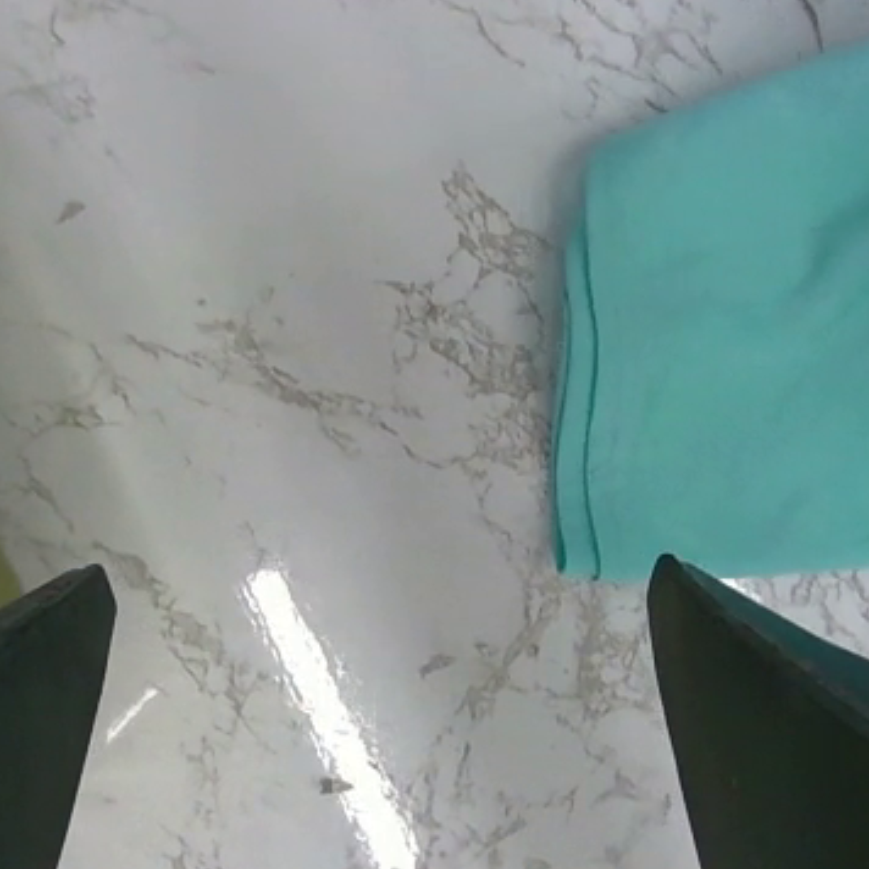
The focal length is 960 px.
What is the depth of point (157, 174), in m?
0.373
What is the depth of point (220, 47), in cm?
37.1
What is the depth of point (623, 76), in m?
0.373
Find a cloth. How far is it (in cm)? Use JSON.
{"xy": [862, 272], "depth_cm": 36.5}
